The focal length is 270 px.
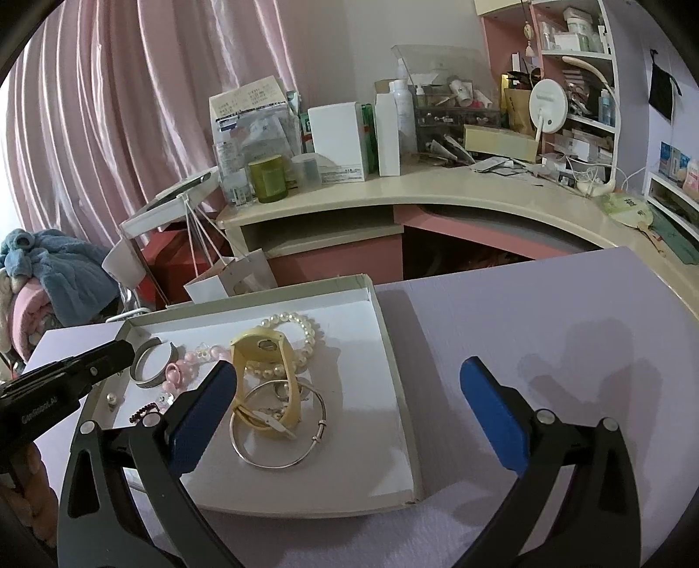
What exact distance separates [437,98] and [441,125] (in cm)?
9.1

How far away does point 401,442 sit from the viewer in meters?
0.14

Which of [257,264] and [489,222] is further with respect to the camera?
[257,264]

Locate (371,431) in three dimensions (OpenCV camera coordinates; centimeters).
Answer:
(1.5, 9.4, 15.4)

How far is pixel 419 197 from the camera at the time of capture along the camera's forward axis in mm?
486

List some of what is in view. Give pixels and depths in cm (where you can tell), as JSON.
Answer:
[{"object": "yellow watch band", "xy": [271, 376]}, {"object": "cluttered curved desk", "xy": [437, 192], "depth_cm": 48.6}, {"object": "grey cuff bangle", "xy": [151, 365]}, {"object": "shallow white tray", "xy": [357, 393], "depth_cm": 17.9}, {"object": "pearl bracelet", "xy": [297, 326]}]

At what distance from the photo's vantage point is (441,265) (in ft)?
2.79

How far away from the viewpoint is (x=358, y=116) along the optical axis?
0.50 m

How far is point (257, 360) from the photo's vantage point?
0.20 m

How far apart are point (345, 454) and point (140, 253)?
0.64m

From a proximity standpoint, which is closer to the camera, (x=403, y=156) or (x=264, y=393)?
(x=264, y=393)

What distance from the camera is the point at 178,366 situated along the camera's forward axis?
200 mm

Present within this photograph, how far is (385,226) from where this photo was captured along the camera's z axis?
589mm

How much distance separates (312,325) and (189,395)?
16.0 centimetres

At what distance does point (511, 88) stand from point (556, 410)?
970 mm

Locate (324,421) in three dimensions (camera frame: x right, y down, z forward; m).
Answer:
(-0.016, 0.090, 0.161)

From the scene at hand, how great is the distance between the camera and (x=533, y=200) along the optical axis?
42.0 cm

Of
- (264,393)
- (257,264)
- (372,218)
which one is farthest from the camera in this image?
(372,218)
